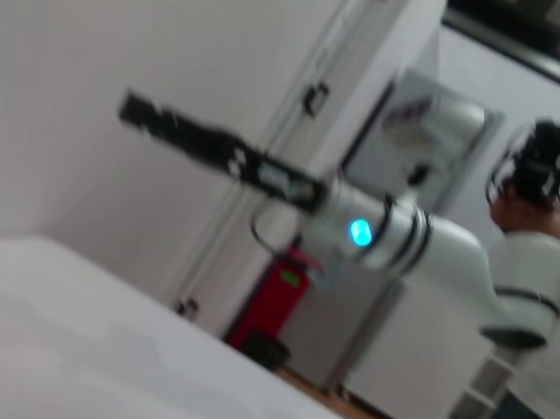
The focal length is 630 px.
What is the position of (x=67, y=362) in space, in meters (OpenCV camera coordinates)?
(-0.165, 0.119, 0.493)

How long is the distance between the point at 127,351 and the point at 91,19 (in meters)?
0.302

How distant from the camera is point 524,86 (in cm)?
341.3

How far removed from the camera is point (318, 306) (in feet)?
9.680

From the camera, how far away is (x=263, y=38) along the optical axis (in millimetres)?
961

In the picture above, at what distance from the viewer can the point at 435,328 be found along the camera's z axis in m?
3.021

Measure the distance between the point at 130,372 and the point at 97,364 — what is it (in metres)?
0.030

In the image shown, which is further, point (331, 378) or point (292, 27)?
point (331, 378)

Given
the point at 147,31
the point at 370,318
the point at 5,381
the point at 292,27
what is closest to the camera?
the point at 5,381

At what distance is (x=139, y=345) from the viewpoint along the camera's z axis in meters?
0.592

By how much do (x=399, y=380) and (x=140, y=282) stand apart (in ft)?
7.478

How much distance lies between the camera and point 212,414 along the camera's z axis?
1.769 ft

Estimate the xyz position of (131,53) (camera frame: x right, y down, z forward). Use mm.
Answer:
(-155, -163, 665)

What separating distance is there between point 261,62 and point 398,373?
7.803 feet

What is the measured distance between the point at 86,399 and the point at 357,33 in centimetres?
106.1

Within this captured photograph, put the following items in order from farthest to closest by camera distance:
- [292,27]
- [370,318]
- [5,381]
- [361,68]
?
1. [370,318]
2. [361,68]
3. [292,27]
4. [5,381]

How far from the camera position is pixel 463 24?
3.525 metres

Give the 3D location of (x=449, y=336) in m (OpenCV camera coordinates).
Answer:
(0.807, 0.608, 3.030)

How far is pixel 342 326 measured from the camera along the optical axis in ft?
9.726

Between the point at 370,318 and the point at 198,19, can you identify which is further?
the point at 370,318

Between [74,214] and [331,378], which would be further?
[331,378]

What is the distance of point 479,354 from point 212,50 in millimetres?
2612

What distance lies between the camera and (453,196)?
3285 millimetres
